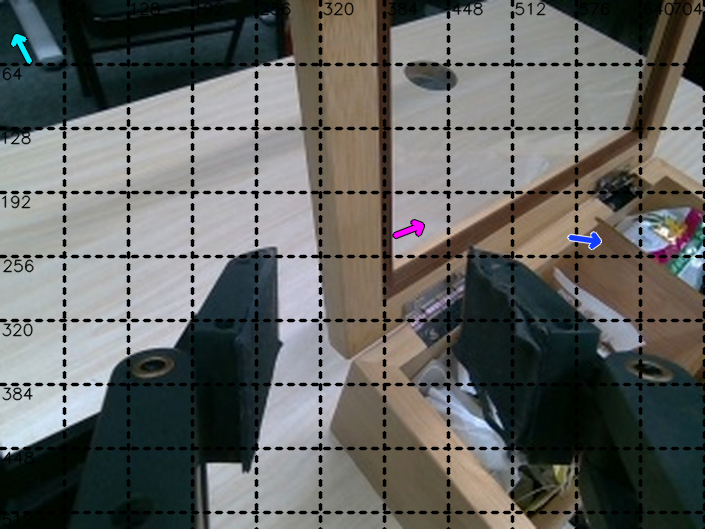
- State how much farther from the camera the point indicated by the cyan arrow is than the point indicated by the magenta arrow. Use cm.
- 125.5 centimeters
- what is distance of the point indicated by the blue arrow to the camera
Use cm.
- 23.9 centimeters
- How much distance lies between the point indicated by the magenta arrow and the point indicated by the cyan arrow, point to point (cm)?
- 179.8 centimeters
